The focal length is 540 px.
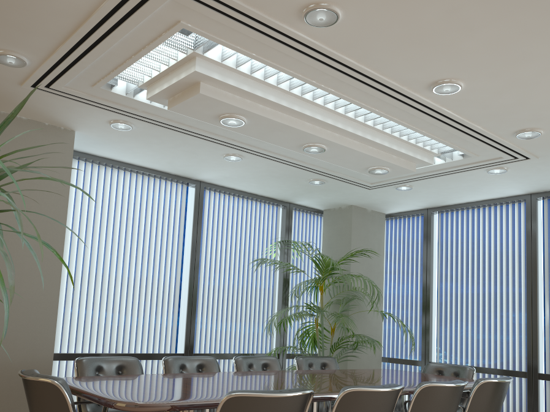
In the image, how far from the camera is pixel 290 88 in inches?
171

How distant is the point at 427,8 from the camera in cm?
319

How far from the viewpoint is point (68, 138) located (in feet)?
17.8

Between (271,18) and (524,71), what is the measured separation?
1818 millimetres

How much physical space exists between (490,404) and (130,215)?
175 inches

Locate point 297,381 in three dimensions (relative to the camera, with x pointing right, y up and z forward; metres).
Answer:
(0.19, -1.48, 4.48)

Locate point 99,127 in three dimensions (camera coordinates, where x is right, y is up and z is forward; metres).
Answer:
(-1.72, 0.76, 5.36)

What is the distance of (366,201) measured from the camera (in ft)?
25.9

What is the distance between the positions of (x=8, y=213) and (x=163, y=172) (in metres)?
2.22

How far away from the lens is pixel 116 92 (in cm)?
451

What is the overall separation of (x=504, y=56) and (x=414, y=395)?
2422mm

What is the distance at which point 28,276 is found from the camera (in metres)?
4.97

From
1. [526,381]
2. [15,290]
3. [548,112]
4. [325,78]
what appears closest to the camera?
[325,78]

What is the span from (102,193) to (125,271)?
3.19ft

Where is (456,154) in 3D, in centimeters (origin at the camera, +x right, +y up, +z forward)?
(192, 54, 583)

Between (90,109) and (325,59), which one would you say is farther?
(90,109)

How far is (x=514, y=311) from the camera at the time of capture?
7.04 meters

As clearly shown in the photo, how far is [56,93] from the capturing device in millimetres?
4544

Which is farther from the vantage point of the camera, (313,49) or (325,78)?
(325,78)

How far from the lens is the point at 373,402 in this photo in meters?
3.41

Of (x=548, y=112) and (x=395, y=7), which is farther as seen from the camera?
(x=548, y=112)

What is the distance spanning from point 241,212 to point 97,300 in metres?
2.47

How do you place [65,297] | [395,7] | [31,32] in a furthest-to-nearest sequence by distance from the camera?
[65,297] > [31,32] > [395,7]
